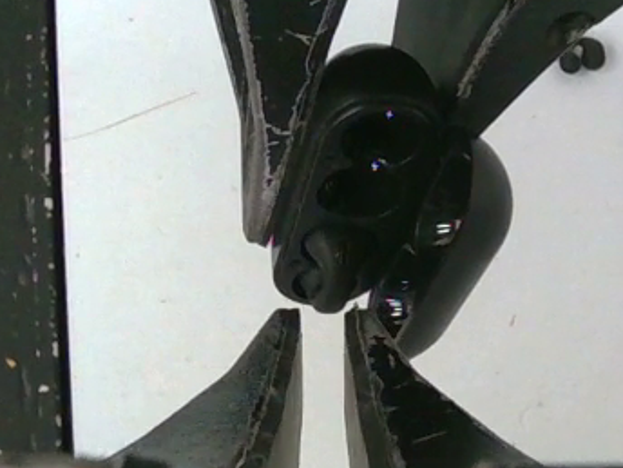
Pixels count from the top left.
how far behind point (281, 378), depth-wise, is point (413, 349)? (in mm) approx. 60 mm
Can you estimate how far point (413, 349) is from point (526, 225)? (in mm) approx. 300 mm
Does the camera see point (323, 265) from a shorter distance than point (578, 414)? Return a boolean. true
